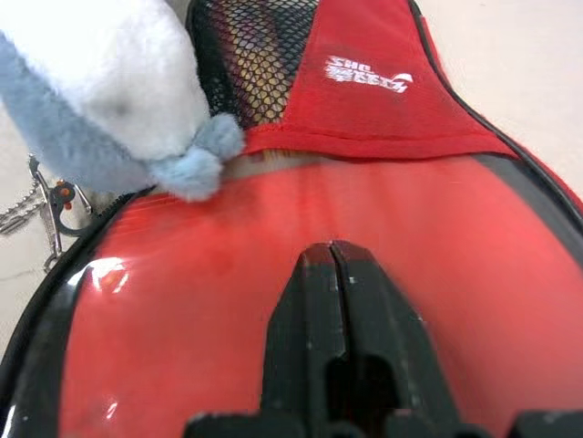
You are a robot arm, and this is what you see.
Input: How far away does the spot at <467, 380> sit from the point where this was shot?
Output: 9.0 centimeters.
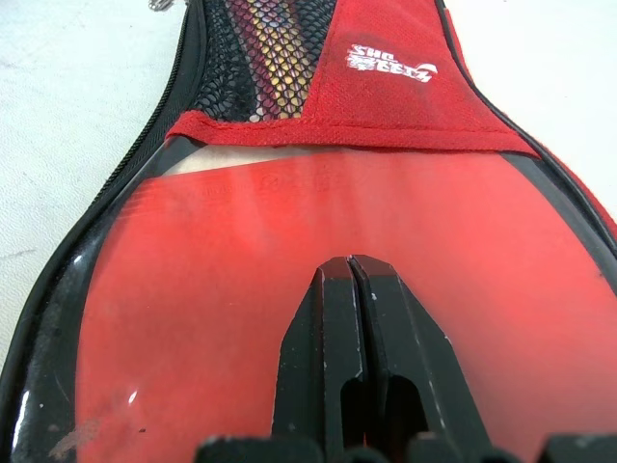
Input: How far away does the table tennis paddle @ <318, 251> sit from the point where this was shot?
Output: 10.5 centimeters.
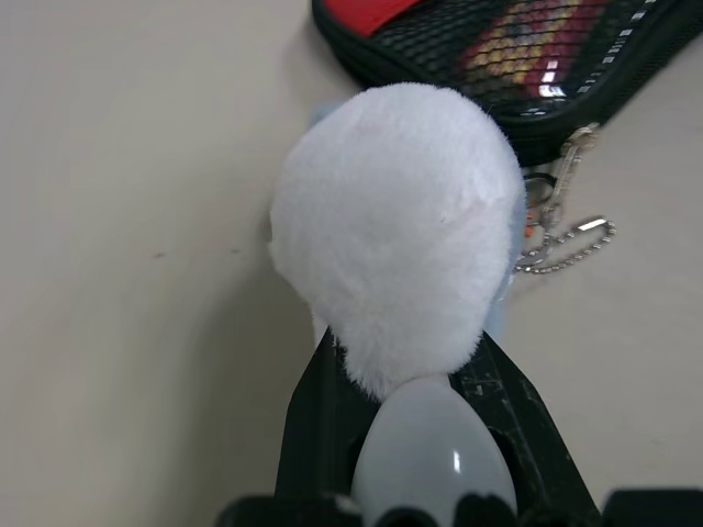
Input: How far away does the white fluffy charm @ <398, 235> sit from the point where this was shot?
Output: 6.4 centimeters.
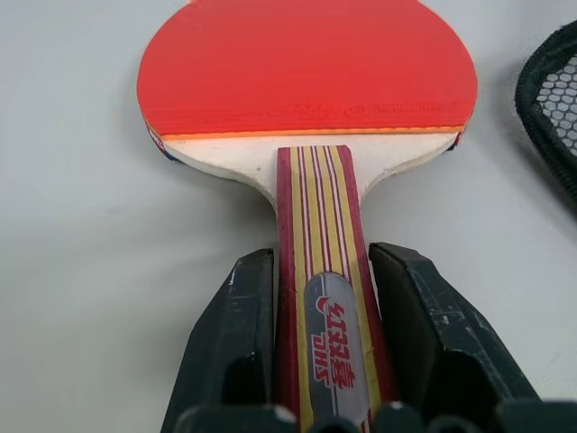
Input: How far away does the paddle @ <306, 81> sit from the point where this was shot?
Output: 12.4 centimeters.
